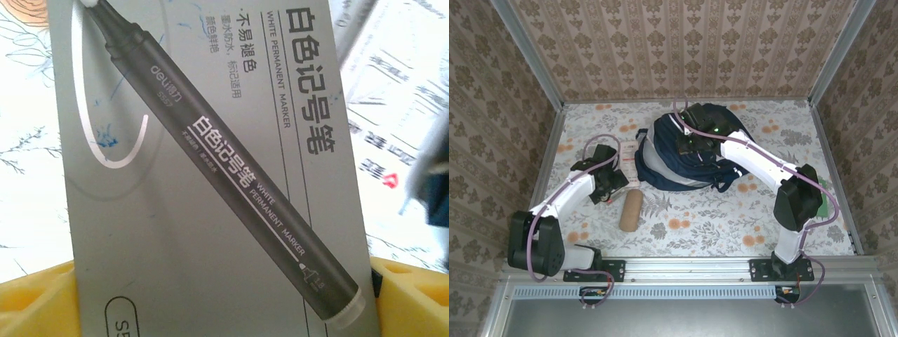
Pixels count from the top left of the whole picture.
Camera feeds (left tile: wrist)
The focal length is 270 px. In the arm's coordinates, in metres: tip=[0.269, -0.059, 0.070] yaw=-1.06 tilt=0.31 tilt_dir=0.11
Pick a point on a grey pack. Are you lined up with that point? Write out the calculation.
Grey pack: pixel (176, 246)
Spot straight below the gripper: (232, 268)
Offset right in the picture ≈ -0.018 m
Offset up in the picture ≈ 0.016 m
Picture right, in the arm's axes = (cos(yaw), sin(yaw)) = (cos(-1.06), sin(-1.06)) = (0.489, -0.872)
Picture up, in the arm's axes = (-sin(yaw), cos(yaw)) = (0.872, 0.489)
Move = offset right × picture right + offset up × picture up = -0.018 × (0.489, -0.872) + 0.016 × (0.872, 0.489) = (0.005, 0.024) m
New position = tip + move = (0.269, -0.059) + (0.005, 0.024) = (0.274, -0.035) m
Length of the move = √(0.005² + 0.024²) = 0.025 m
Lined up (within 0.02 m)? 0.025 ≥ 0.02, so no
